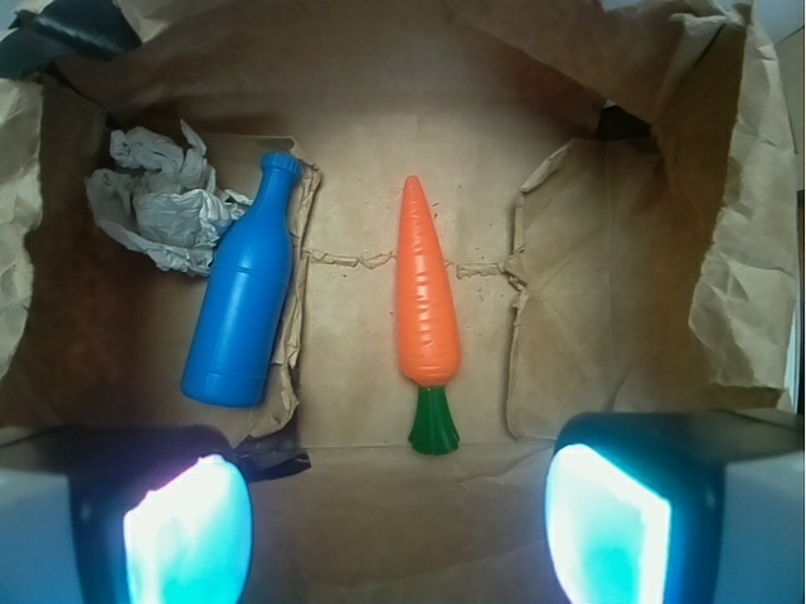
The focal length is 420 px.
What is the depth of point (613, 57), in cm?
13.5
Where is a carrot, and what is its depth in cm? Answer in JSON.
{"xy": [426, 286], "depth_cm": 19.2}
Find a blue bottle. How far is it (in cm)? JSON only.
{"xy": [242, 291], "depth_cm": 17.3}
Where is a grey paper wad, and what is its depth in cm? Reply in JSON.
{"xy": [164, 200], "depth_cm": 16.5}
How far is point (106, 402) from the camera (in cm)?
19.0
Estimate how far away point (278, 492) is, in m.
0.187
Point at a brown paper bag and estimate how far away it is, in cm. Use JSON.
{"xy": [743, 252], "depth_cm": 10.7}
